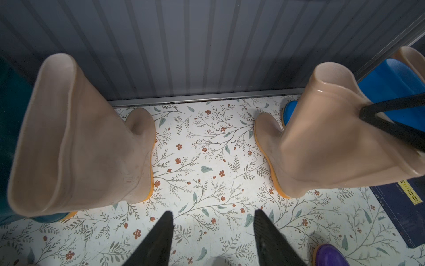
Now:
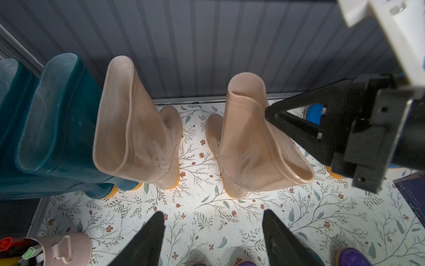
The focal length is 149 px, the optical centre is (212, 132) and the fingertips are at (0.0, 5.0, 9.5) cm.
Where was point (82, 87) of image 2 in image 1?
[6, 95]
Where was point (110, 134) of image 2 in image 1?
[42, 157]
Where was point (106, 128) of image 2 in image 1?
[35, 149]
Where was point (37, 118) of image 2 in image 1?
out of view
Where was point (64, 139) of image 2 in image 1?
out of view
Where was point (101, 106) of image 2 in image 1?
[27, 121]
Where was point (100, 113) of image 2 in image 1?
[24, 131]
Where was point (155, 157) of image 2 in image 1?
[115, 171]
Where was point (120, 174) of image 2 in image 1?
[53, 211]
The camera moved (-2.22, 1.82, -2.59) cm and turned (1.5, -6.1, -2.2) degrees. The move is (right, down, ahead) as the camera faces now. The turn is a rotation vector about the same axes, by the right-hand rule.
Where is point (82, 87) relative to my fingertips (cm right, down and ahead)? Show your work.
In image 1: (6, 95)
Lens distortion: small
Corrected for the turn = (6, 95) rotated by (-1.5, 6.1, 2.2) degrees = (49, 97)
Disparity in x = 49 - 82 = -33 px
Pixels from centre = 49 - 212 = -163 px
Depth = (focal length · move right - pixels from centre · move ahead) / disparity = (149 · (-2.22) - (-163) · (-2.59)) / (-33) = (-330.78 - 422.17) / (-33) = -752.95 / (-33) = 22.8 cm
Right of the camera ≈ -19.9 cm
Down from the camera ≈ -6.4 cm
Offset = (right, down, depth) - fingertips = (-19.9, -6.4, 22.8) - (0.0, 5.0, 9.5) = (-19.9, -11.4, 13.3) cm
Between the fingers? no
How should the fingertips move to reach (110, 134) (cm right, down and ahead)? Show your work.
In image 1: (42, 157)
Lens distortion: small
Corrected for the turn = (42, 157) rotated by (-1.5, 6.1, 2.2) degrees = (73, 153)
Disparity in x = 73 - 110 = -37 px
Pixels from centre = 73 - 212 = -139 px
Depth = (focal length · move right - pixels from centre · move ahead) / disparity = (149 · (-2.22) - (-139) · (-2.59)) / (-37) = (-330.78 - 360.01) / (-37) = -690.79 / (-37) = 18.7 cm
Right of the camera = (x - centre x) · depth / focal length = (110 - 212) · 18.7 / 149 = -12.8 cm
Down from the camera = (y - centre y) · depth / focal length = (134 - 132) · 18.7 / 149 = 0.3 cm
Offset = (right, down, depth) - fingertips = (-12.8, 0.3, 18.7) - (0.0, 5.0, 9.5) = (-12.8, -4.7, 9.2) cm
Between the fingers? no
